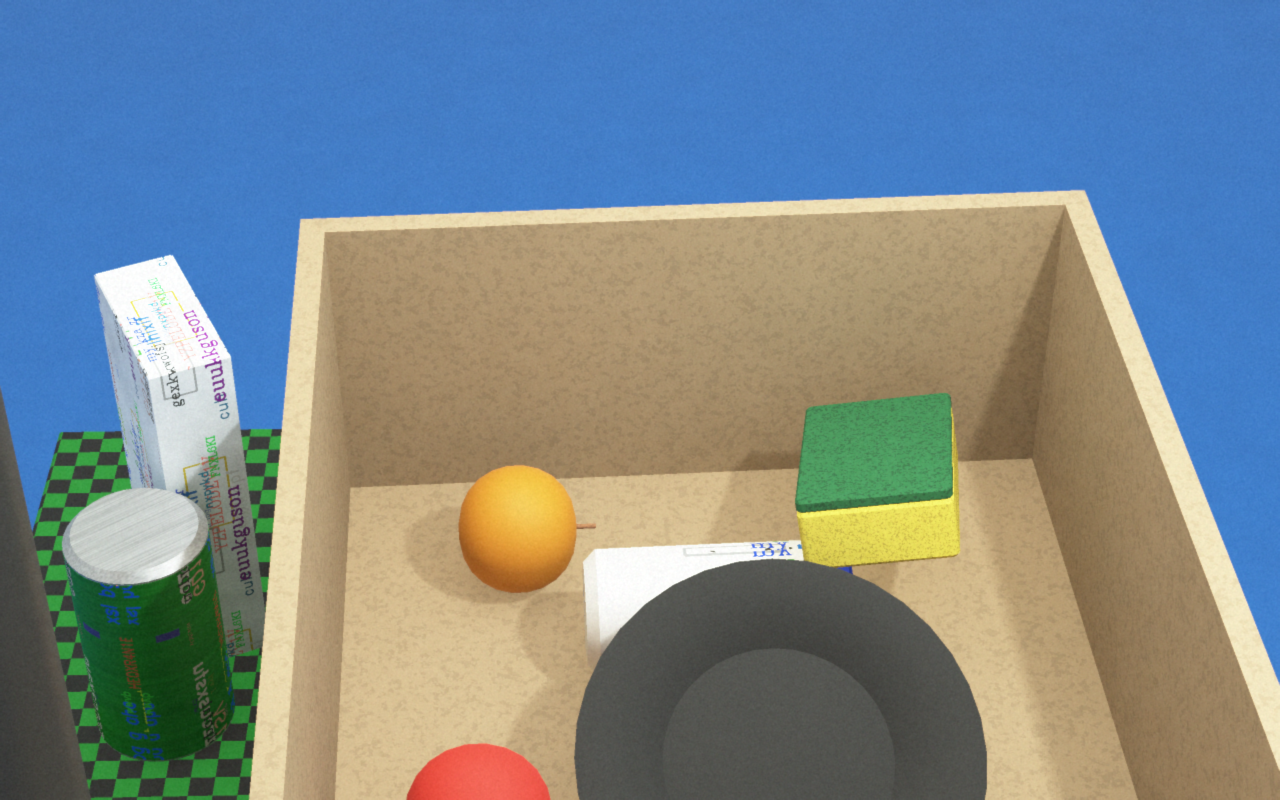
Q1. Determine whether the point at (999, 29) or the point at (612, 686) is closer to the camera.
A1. The point at (612, 686)

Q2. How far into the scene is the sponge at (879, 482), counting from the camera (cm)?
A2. About 111.5 cm

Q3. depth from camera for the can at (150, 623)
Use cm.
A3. About 106.2 cm

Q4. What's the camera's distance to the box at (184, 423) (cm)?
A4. About 108.1 cm

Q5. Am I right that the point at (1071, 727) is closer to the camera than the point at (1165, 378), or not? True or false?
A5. True

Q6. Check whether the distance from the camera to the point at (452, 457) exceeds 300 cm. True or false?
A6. False

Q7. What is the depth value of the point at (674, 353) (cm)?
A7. About 123.5 cm

